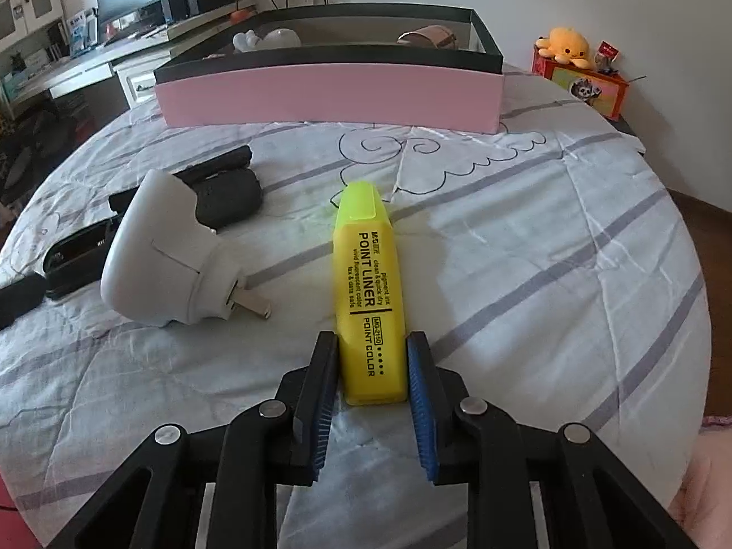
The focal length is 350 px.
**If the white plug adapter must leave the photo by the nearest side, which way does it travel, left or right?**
left

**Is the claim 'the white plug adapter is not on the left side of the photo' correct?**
no

